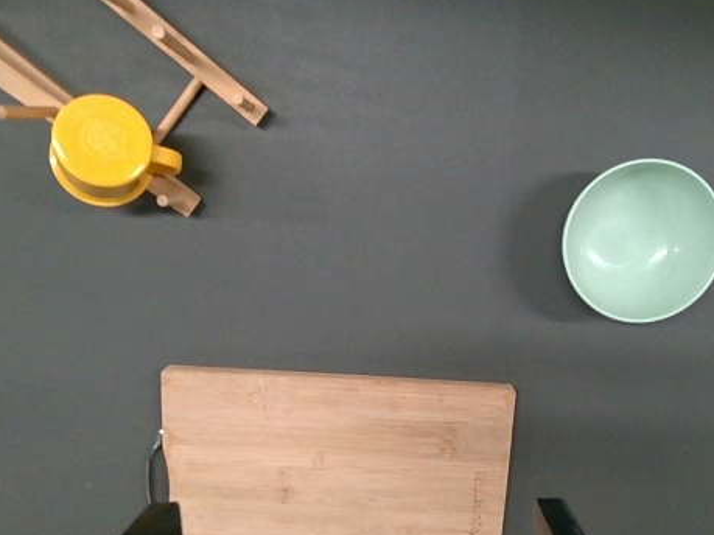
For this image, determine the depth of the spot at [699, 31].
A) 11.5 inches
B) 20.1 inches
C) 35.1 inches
B

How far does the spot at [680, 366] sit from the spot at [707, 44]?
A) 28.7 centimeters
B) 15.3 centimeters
A

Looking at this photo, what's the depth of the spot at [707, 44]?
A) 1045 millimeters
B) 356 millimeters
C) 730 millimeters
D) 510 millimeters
D

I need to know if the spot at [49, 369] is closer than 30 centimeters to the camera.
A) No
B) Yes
A

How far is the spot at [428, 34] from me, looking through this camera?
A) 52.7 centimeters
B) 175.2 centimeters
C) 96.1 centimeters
A

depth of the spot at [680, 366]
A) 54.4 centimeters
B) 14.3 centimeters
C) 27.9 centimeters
A

